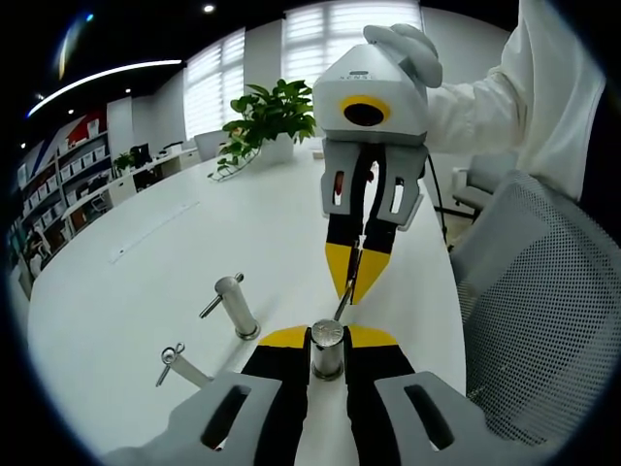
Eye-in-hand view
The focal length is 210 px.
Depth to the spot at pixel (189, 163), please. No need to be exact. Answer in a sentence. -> Measured from the camera, the spot at pixel (189, 163) is 246 cm away.
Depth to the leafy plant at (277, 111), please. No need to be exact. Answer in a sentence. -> Measured from the camera, the leafy plant at (277, 111) is 59 cm away.
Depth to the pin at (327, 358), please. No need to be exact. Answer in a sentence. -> Measured from the camera, the pin at (327, 358) is 12 cm away.
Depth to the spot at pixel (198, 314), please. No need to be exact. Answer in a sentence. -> Measured from the camera, the spot at pixel (198, 314) is 19 cm away.
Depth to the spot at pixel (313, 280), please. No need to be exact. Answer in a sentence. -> Measured from the camera, the spot at pixel (313, 280) is 24 cm away.
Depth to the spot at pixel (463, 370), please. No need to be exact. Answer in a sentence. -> Measured from the camera, the spot at pixel (463, 370) is 13 cm away.
